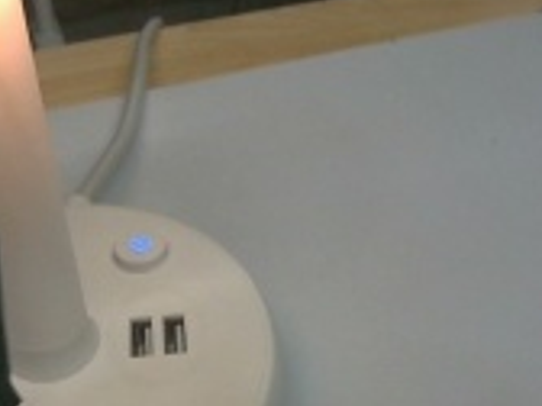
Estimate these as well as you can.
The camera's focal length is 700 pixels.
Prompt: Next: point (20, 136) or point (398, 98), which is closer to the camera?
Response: point (20, 136)

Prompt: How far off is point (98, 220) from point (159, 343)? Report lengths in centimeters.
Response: 5.2

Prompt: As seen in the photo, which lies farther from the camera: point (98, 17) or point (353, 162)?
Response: point (98, 17)

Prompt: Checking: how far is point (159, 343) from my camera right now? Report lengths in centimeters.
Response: 17.6

